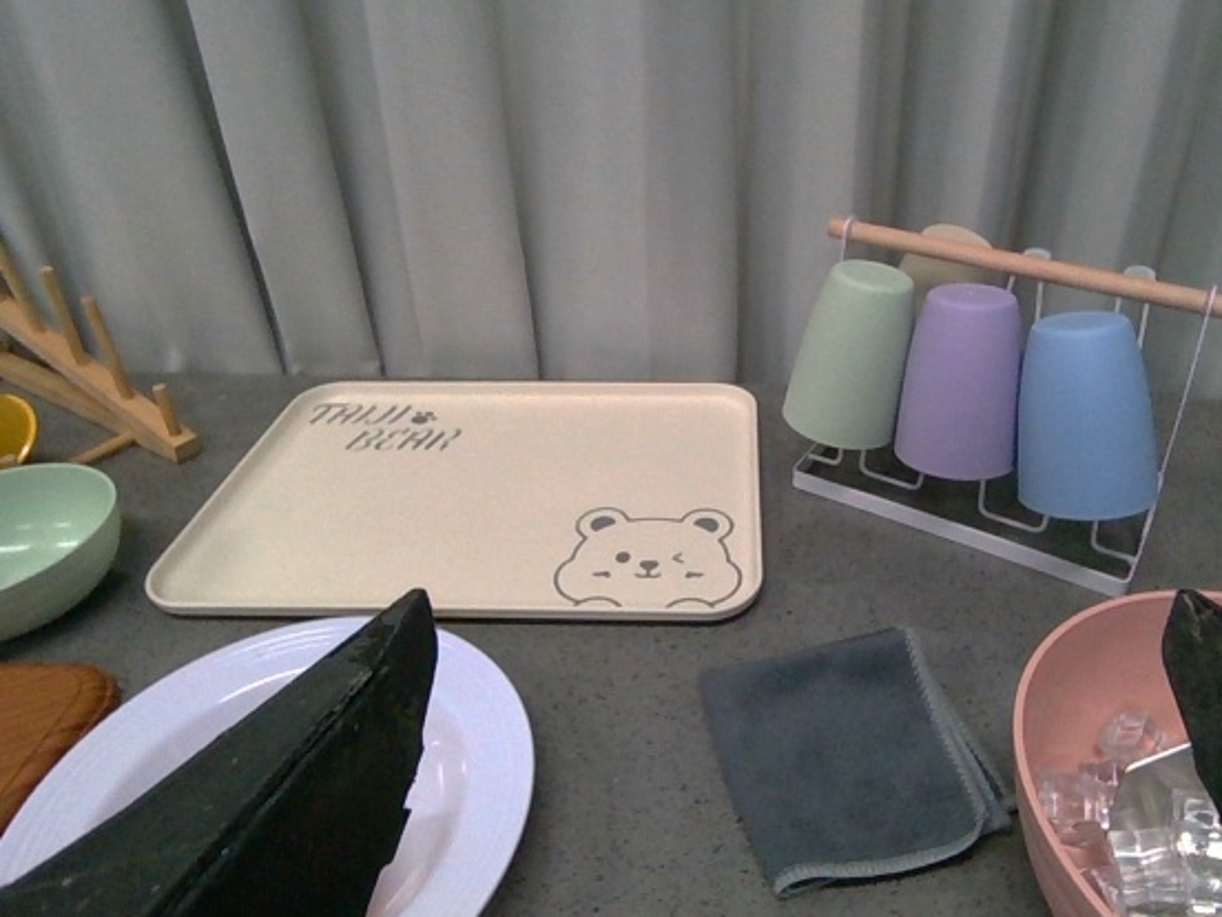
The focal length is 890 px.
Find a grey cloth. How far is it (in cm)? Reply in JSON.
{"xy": [857, 778], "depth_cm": 41.6}
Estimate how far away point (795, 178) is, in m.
0.697
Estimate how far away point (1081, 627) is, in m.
0.382
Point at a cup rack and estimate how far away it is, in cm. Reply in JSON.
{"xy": [981, 514], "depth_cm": 59.4}
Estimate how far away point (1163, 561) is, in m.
0.570
